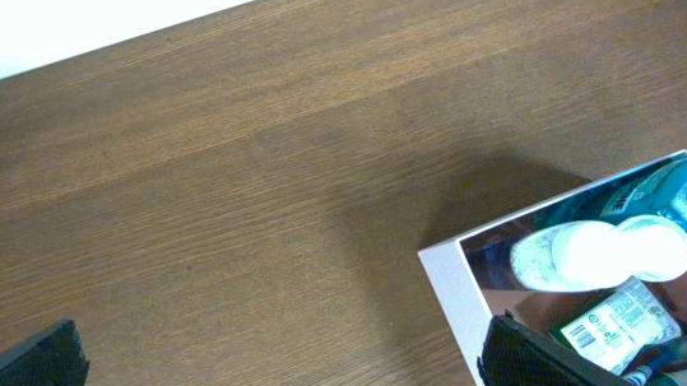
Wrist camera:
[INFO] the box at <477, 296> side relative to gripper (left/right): Right.
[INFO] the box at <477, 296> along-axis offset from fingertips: 15.8 centimeters.
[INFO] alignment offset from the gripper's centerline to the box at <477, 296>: 13.4 centimeters to the right / 11.9 centimeters down.
